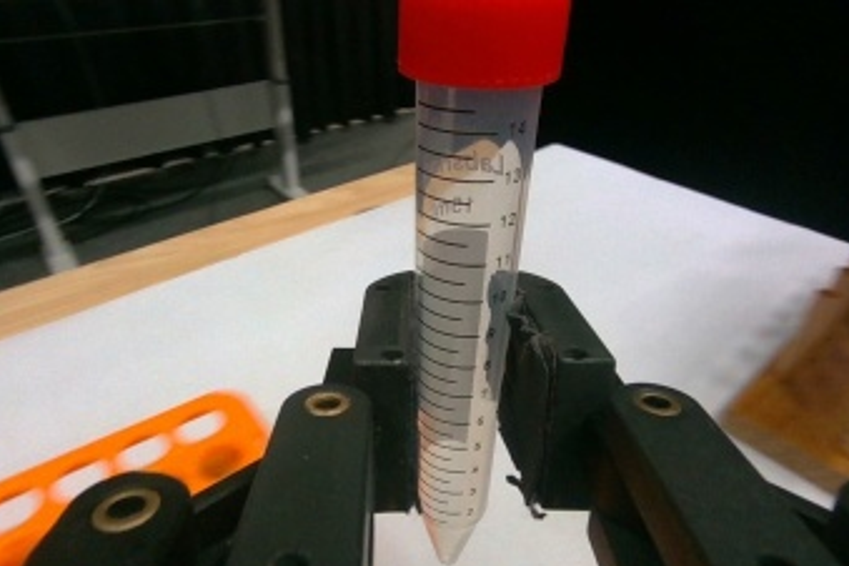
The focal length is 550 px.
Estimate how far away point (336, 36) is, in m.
2.217
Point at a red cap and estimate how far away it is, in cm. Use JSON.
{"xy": [477, 43], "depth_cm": 5.9}
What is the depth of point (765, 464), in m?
0.265
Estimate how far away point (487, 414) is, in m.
0.091
